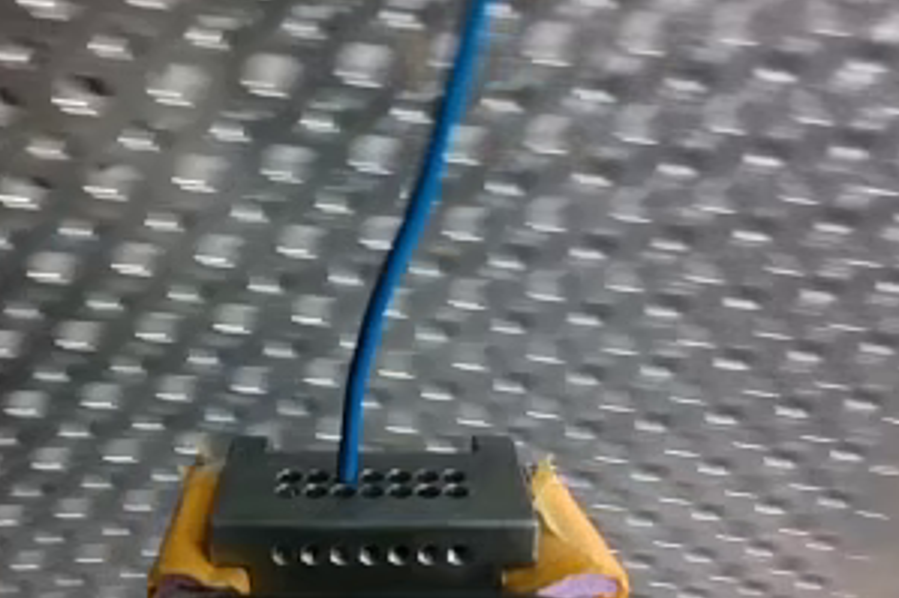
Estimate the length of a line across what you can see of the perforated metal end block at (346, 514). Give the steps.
Actual span ≈ 4.0 cm
Edges: (211, 516), (533, 512)
Apparent span = sqrt((533 - 211)^2 + (516 - 512)^2) = 322 px
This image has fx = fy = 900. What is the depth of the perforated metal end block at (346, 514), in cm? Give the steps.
Distance from the camera = focal length * actual span / apparent span = 900 * 4.0 / 322 = 11.2 cm
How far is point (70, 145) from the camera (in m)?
0.20
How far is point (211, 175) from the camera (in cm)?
20.6
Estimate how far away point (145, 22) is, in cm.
18.5
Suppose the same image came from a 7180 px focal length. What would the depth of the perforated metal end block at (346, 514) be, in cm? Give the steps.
Distance from the camera = focal length * actual span / apparent span = 7180 * 4.0 / 322 = 89.2 cm
